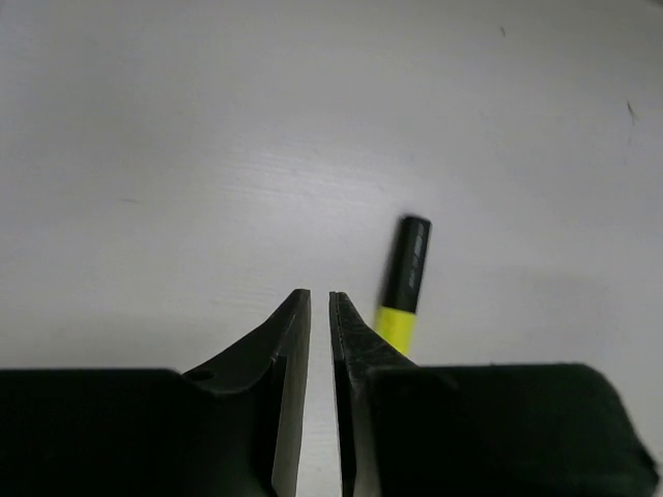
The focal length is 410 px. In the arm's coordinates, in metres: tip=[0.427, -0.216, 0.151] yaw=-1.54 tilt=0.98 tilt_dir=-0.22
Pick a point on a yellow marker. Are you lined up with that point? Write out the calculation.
Yellow marker: at (397, 318)
Where the gripper would land if lowered vertically: (257, 287)
Gap right in the picture ≈ 0.100 m
Gap up in the picture ≈ -0.024 m
Picture right, in the arm's axes = (cos(yaw), sin(yaw)) = (cos(-1.54), sin(-1.54)) = (0.031, -1.000)
Picture up, in the arm's axes = (-sin(yaw), cos(yaw)) = (1.000, 0.031)
Move = gap right * picture right + gap up * picture up = 0.100 * (0.031, -1.000) + (-0.024) * (1.000, 0.031) = (-0.021, -0.101) m
Goal = tip + move = (0.427, -0.216) + (-0.021, -0.101) = (0.406, -0.317) m
Length of the move = sqrt((-0.021)^2 + (-0.101)^2) = 0.103 m
Lined up (within 0.02 m)? 0.103 >= 0.02, so no
